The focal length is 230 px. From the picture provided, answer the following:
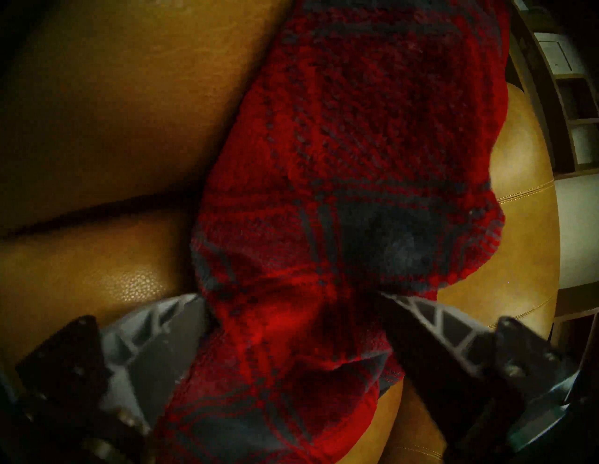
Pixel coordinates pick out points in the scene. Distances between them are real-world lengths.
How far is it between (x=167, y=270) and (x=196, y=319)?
1.62 inches

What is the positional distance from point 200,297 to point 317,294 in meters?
0.06

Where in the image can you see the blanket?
(340, 161)

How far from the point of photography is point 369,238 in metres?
0.10

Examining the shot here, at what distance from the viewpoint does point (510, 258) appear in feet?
1.36

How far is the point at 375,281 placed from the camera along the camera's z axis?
0.356 ft

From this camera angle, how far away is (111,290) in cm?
9.8

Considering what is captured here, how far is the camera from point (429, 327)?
0.07 meters

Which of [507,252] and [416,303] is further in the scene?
[507,252]

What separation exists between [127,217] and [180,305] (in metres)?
0.06

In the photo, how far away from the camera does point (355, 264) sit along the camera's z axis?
109mm

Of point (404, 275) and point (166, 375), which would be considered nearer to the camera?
point (166, 375)

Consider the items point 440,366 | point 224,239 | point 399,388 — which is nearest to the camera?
point 440,366

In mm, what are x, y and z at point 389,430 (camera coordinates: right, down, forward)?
(162, 351, 338)

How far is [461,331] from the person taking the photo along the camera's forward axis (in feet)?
0.22

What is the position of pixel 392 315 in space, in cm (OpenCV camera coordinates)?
(4.0, 3.5, 9.2)

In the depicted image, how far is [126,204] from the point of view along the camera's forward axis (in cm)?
11.2

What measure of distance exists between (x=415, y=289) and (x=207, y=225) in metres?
0.10
